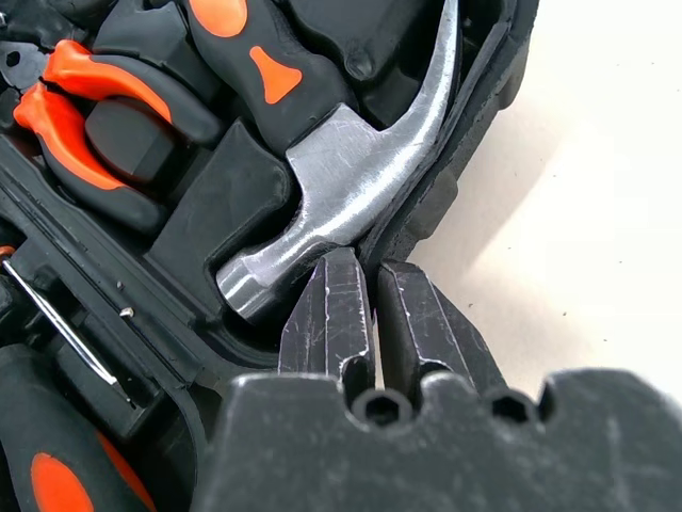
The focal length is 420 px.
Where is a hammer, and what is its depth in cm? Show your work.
Position in the image: (352, 168)
Edge pixels: (221, 290), (454, 70)
Apparent size = √((454 − 221)² + (290 − 70)²) = 320 px
Physical size ≈ 8.7 cm
Depth = focal length × physical size / apparent size = 420 × 8.7 / 320 = 11.4 cm
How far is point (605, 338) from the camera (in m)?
0.116
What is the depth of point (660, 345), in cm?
11.3
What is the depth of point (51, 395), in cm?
13.4
